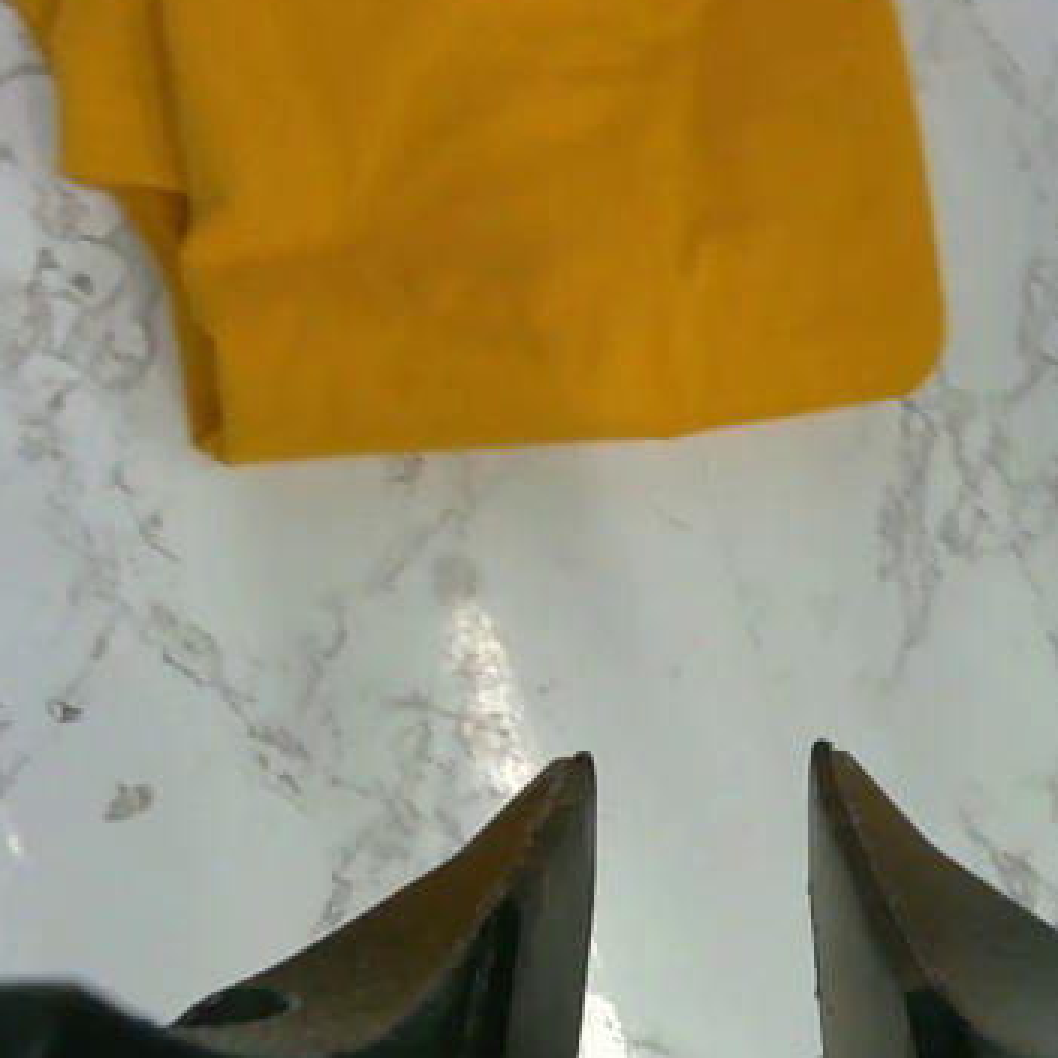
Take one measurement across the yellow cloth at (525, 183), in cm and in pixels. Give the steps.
Actual size ≈ 20.5 cm
Edge pixels: (100, 183), (923, 183)
Size in pixels = 923 − 100 = 823 px
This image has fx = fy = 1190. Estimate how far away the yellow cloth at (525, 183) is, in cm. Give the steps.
Depth = focal length × actual size ÷ size in pixels = 1190 × 20.5 ÷ 823 = 29.6 cm
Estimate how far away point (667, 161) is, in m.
0.303
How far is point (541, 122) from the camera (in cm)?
29.2
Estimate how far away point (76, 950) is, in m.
0.267
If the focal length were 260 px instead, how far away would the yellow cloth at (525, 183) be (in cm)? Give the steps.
Depth = focal length × actual size ÷ size in pixels = 260 × 20.5 ÷ 823 = 6.5 cm
